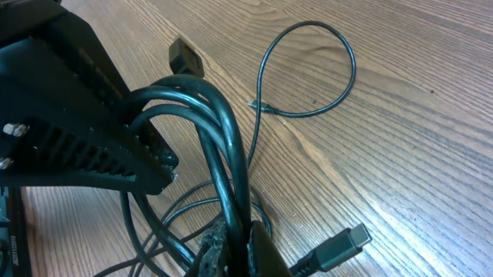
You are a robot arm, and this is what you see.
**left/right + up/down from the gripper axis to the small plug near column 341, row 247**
1.6in right; 0.9in down.

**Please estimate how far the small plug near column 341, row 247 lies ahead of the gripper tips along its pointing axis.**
Approximately 0.6in.

